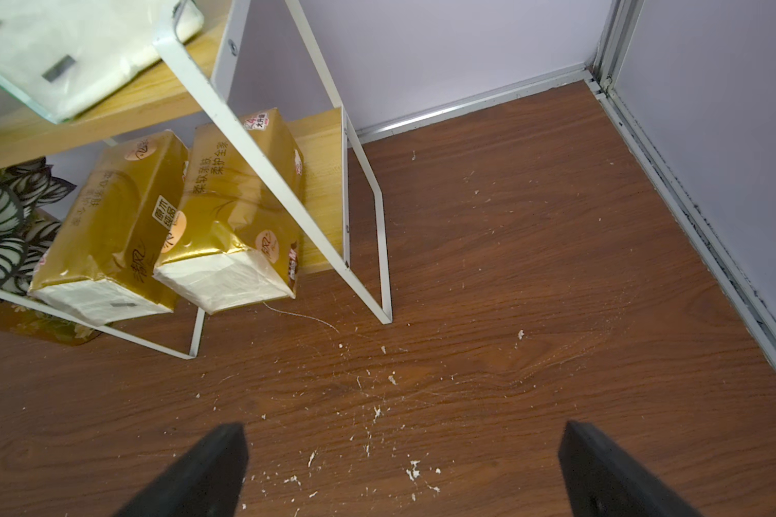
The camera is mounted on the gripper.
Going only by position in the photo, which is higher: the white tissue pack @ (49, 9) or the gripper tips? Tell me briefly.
In the photo, the white tissue pack @ (49, 9) appears higher than the gripper tips.
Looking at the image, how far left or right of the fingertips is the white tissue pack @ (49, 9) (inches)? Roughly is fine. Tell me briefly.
Estimate: 5 inches left.
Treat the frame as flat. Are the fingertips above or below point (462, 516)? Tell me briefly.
In the frame, the fingertips are above point (462, 516).
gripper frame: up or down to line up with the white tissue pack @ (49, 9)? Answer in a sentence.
Move up.
